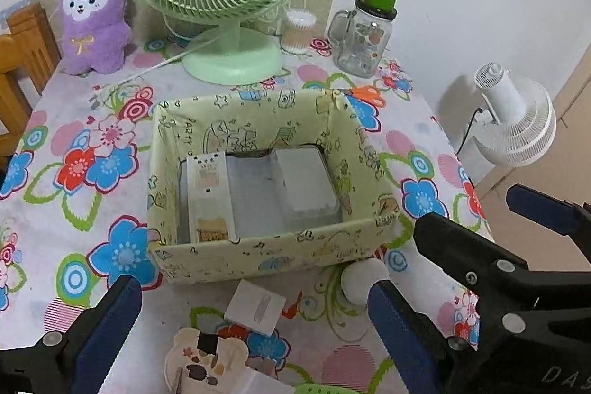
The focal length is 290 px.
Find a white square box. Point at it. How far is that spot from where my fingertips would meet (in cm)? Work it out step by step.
Where the fingertips would meet: at (252, 272), depth ≈ 13.1 cm
White square box: at (256, 307), depth ≈ 24.3 cm
Forward = object depth - fingertip depth = 24.3 - 13.1 = 11.2 cm
Right of the fingertips ≈ 0.3 cm
Down from the fingertips ≈ 6.2 cm
Distance = sqrt(forward^2 + right^2 + down^2) = sqrt(11.2^2 + 0.3^2 + 6.2^2) = 12.8 cm
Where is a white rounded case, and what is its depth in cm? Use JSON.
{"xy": [359, 279], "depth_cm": 26.7}
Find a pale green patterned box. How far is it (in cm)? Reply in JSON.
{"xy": [264, 257], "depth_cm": 21.7}
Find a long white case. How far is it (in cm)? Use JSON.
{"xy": [208, 198], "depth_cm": 28.8}
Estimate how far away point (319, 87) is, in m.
0.442
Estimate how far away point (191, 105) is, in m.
0.266
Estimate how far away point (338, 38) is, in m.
0.454
